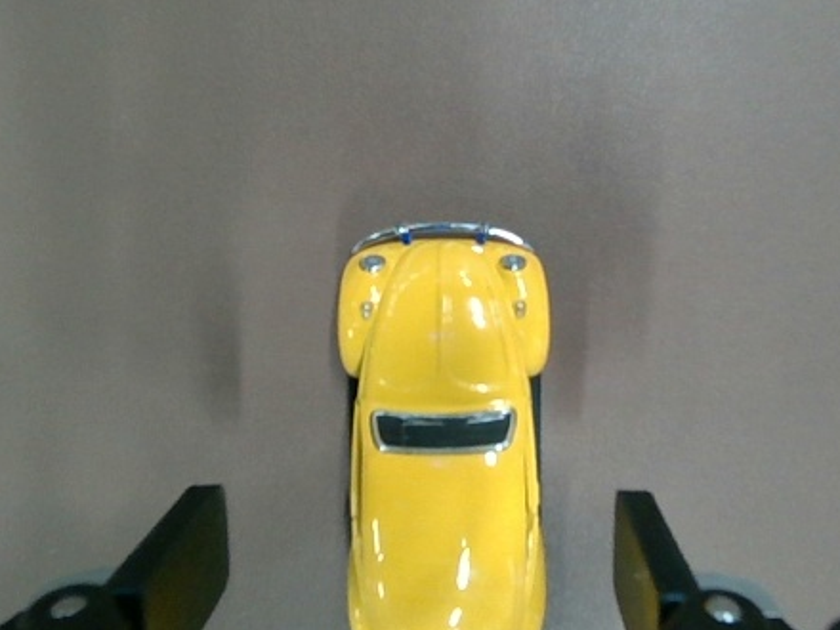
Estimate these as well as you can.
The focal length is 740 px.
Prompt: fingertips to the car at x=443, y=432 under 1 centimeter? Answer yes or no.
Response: no

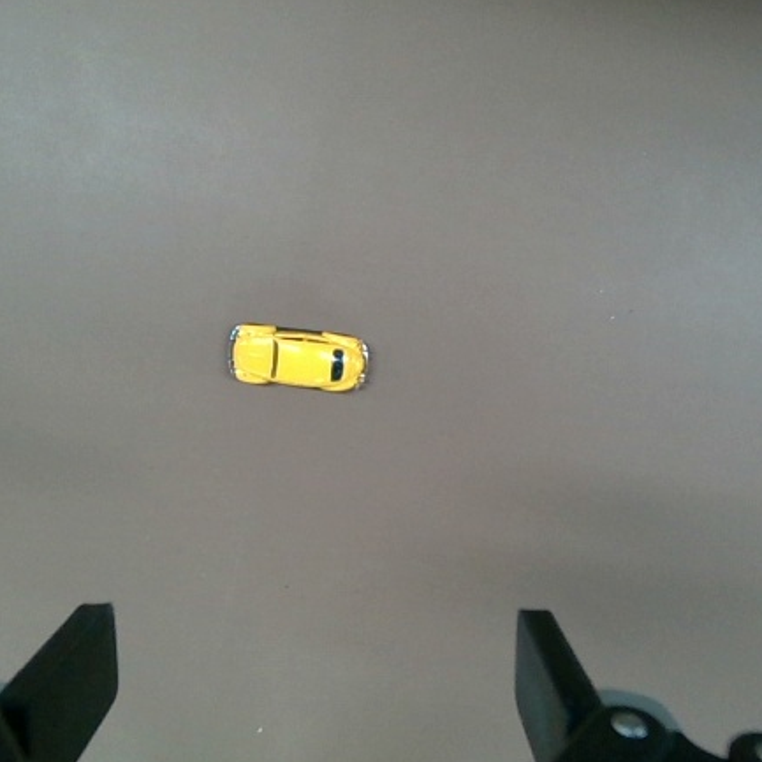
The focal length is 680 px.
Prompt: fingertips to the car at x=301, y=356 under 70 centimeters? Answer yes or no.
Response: yes

